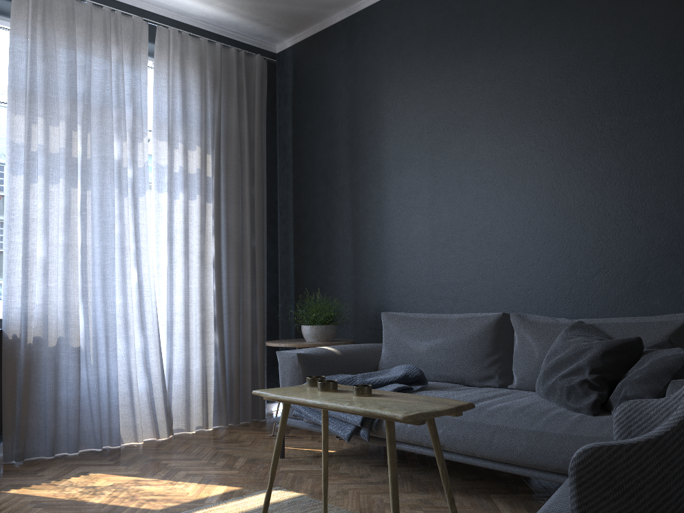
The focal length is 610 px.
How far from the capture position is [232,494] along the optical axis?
2.74m

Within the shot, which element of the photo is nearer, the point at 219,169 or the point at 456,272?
the point at 456,272

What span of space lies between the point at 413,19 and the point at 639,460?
3480 millimetres

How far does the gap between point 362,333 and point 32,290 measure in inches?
82.2

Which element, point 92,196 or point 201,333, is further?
point 201,333

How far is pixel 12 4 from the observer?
3570mm

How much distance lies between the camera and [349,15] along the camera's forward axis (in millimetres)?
4477

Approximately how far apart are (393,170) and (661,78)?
1697 millimetres

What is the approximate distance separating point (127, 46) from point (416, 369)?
283 cm

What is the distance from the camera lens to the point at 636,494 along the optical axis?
1.13 meters

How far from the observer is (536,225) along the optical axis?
10.9 feet

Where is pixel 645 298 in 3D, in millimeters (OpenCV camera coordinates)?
(1434, 200, 2894)

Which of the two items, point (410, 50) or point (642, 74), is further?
point (410, 50)

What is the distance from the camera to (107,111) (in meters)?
3.86

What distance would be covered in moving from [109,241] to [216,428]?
148cm

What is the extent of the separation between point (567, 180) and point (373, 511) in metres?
1.92

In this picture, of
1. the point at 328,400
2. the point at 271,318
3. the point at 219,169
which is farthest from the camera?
the point at 271,318

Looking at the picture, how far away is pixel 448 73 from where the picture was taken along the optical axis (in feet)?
12.5

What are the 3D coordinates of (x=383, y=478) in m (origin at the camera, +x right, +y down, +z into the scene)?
(0.20, 1.08, 2.97)

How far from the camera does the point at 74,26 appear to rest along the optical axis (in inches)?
148

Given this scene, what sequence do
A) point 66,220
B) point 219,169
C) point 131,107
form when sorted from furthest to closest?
point 219,169
point 131,107
point 66,220

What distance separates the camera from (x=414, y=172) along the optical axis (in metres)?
3.97

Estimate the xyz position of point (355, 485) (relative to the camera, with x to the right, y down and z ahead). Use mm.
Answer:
(63, 1074, 2851)
